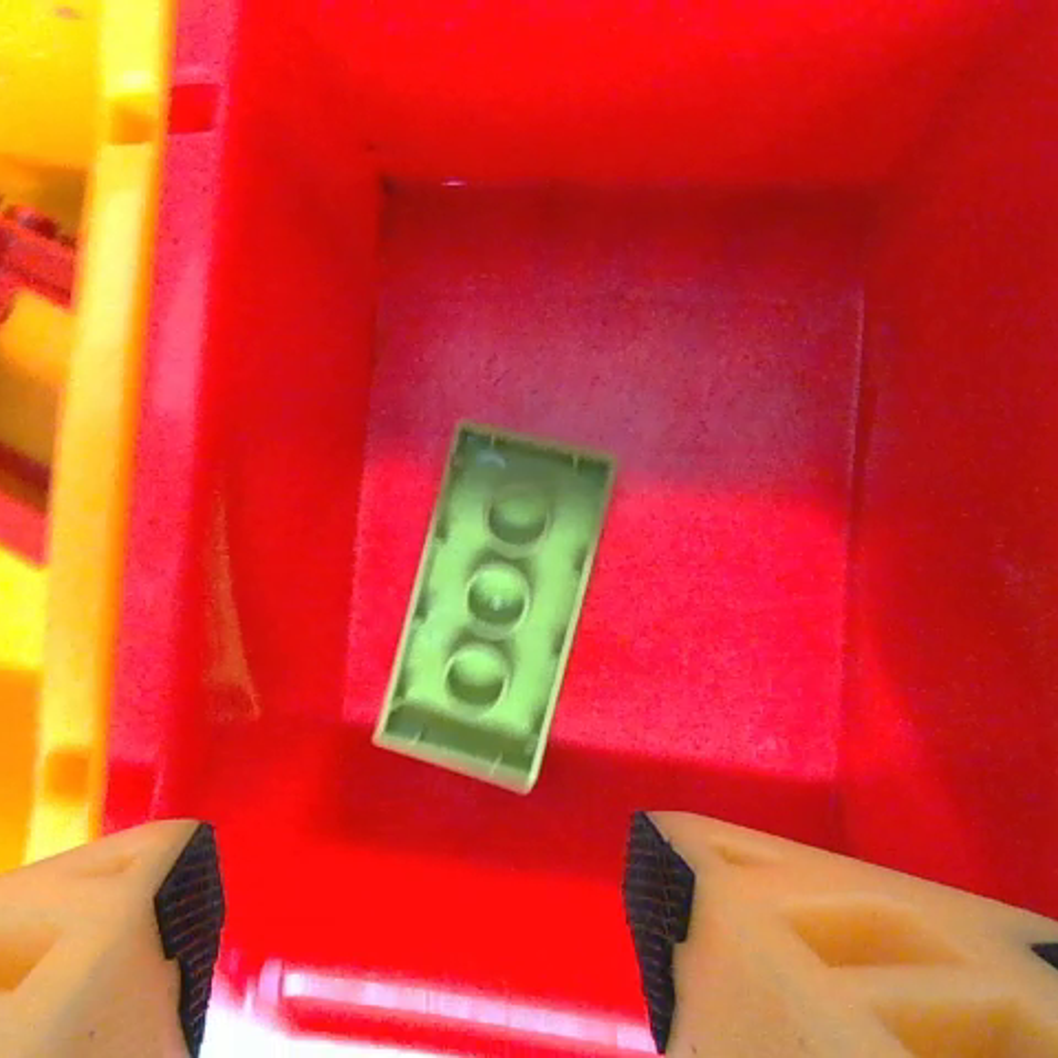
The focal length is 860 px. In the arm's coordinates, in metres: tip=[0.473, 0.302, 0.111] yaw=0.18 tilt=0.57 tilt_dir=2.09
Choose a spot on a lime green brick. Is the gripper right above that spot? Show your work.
Lime green brick: at (494, 607)
Spot straight below the gripper: (497, 750)
Offset right in the image ≈ 0.001 m
Offset up in the image ≈ 0.027 m
Image right, in the arm's axes = (cos(yaw), sin(yaw)) = (cos(0.18), sin(0.18)) = (0.984, 0.179)
Image up, in the arm's axes = (-sin(yaw), cos(yaw)) = (-0.179, 0.984)
Move = offset right × image right + offset up × image up = 0.001 × (0.984, 0.179) + 0.027 × (-0.179, 0.984) = (-0.004, 0.027) m
Target = tip + move = (0.473, 0.302) + (-0.004, 0.027) = (0.469, 0.329) m
Length of the move = √((-0.004)² + 0.027²) = 0.027 m
Lined up (within 0.02 m)? 0.027 ≥ 0.02, so no
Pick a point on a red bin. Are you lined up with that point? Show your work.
Red bin: at (285, 439)
Spot straight below the gripper: (497, 750)
Offset right in the image ≈ -0.029 m
Offset up in the image ≈ 0.054 m
Image right, in the arm's axes = (cos(yaw), sin(yaw)) = (cos(0.18), sin(0.18)) = (0.984, 0.179)
Image up, in the arm's axes = (-sin(yaw), cos(yaw)) = (-0.179, 0.984)
Move = offset right × image right + offset up × image up = -0.029 × (0.984, 0.179) + 0.054 × (-0.179, 0.984) = (-0.038, 0.048) m
Target = tip + move = (0.473, 0.302) + (-0.038, 0.048) = (0.435, 0.350) m
Length of the move = √((-0.038)² + 0.048²) = 0.061 m
Lined up (within 0.02 m)? 0.061 ≥ 0.02, so no
